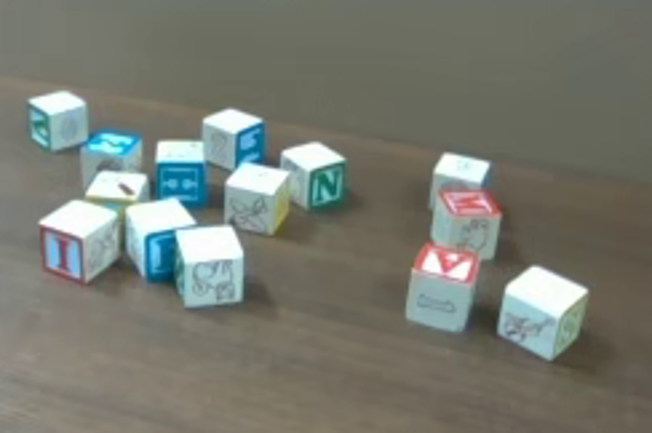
Set the gripper width for the cream cube at 543,308: how wide is it, in inches? The real-world width of the cream cube at 543,308 is close to 1.5 inches.
please estimate depth for the cream cube at 543,308
I need it in inches. The distance between the lens and the cream cube at 543,308 is 16.3 inches.
In this picture, how far from the camera is the blue-marked cube at 156,217, in inches? Seen from the camera, the blue-marked cube at 156,217 lies at a depth of 18.4 inches.
